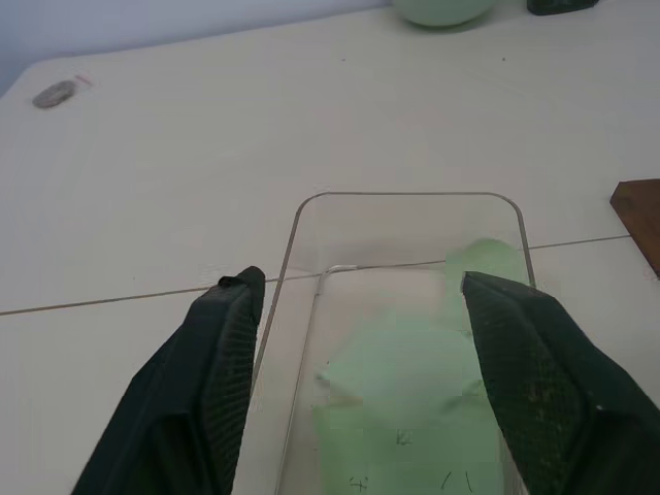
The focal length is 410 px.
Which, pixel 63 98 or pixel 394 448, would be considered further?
pixel 63 98

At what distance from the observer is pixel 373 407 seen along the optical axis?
0.18 metres

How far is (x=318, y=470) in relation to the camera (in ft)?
0.55

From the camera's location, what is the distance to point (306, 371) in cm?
20.0

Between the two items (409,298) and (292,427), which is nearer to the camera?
(292,427)

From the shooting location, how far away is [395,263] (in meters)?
0.24

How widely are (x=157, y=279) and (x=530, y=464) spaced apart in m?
0.24

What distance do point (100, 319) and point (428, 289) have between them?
194 mm

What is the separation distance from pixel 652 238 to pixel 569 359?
8.12 inches

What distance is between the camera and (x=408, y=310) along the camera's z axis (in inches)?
8.35

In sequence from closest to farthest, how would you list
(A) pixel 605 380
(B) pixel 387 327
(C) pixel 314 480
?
(A) pixel 605 380 → (C) pixel 314 480 → (B) pixel 387 327

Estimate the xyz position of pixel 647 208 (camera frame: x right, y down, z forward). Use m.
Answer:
(0.182, -0.026, 0.227)

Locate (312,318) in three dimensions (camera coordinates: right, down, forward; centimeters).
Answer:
(-0.8, 3.5, 22.0)

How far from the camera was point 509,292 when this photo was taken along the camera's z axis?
0.08m

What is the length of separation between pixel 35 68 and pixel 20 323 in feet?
1.63

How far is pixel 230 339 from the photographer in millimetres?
72

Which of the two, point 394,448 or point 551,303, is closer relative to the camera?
point 551,303

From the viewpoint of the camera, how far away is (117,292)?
0.26 meters

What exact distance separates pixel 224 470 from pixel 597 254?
0.754 ft

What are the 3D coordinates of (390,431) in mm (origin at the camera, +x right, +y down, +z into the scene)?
(26, 75, 170)

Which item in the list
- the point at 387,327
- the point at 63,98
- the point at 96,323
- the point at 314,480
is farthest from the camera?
the point at 63,98

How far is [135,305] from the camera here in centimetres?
24.6

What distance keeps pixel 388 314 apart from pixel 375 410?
5.2cm
